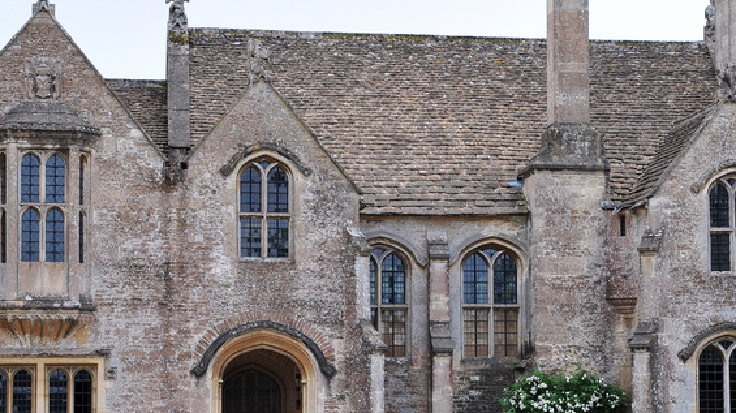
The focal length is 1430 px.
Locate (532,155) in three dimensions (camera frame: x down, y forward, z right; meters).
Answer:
(-1.17, 33.10, 3.79)

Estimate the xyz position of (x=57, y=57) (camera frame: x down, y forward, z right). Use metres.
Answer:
(-2.98, 28.77, -6.22)

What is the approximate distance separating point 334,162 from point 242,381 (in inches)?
214

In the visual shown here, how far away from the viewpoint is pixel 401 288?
31572 mm

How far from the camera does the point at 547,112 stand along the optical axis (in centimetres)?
3244

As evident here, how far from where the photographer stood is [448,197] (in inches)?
1248

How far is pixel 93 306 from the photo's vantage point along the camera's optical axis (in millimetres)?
28149

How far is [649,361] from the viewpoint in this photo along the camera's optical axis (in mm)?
29783

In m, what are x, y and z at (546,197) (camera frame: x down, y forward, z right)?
(-0.20, 31.29, 3.90)

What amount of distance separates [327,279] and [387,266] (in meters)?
2.78

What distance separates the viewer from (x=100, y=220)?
93.4 ft

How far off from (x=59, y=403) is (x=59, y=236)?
3.32m

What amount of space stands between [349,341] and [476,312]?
4.12 m

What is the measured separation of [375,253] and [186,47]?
6156mm

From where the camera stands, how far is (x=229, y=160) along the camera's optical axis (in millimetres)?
28952

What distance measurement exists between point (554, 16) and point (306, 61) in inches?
268

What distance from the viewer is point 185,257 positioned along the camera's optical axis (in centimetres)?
2875

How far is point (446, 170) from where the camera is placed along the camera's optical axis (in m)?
32.4
